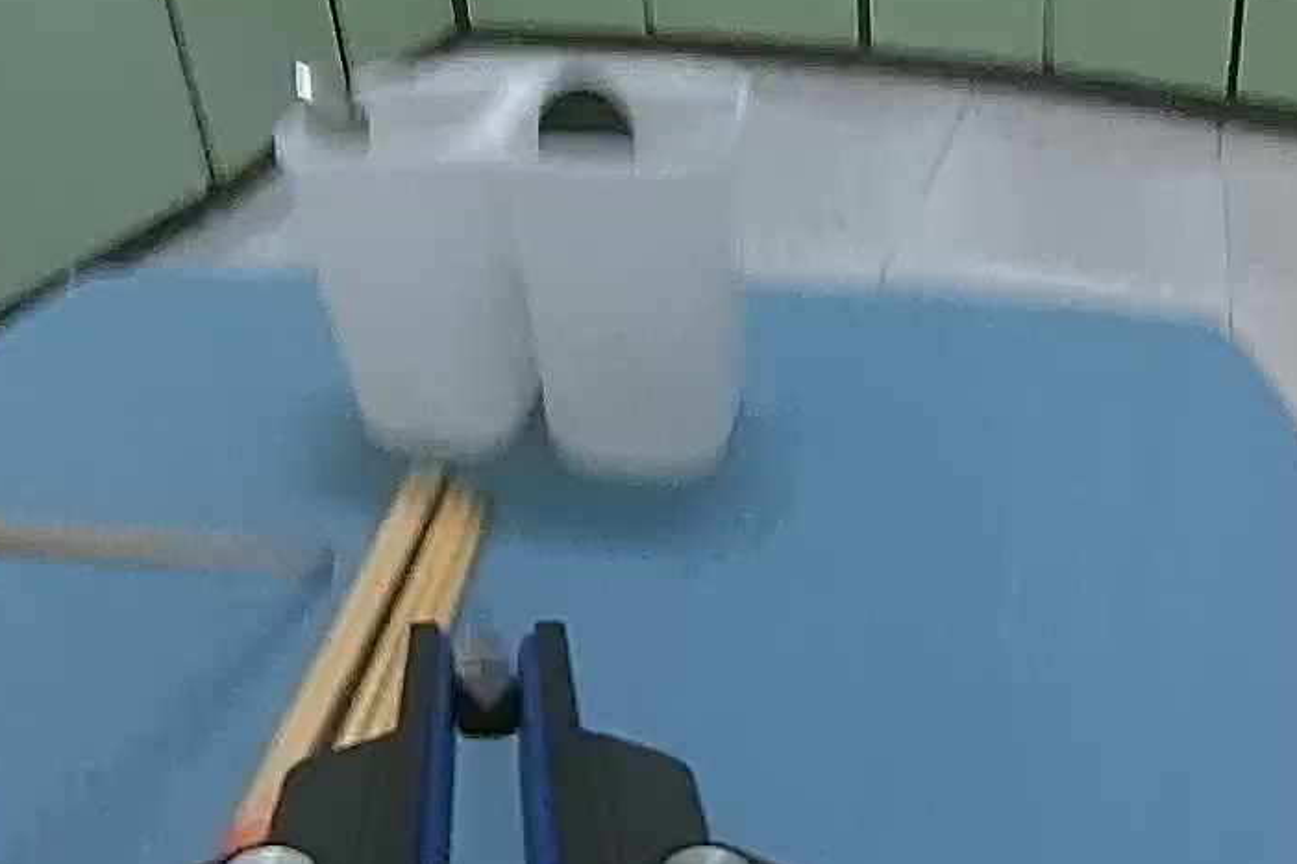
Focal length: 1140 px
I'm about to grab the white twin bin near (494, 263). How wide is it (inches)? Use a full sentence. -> The breadth of the white twin bin near (494, 263) is about 5.5 in.
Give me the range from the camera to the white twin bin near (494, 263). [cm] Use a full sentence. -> From the viewpoint of this photo, the white twin bin near (494, 263) is 36.7 cm away.
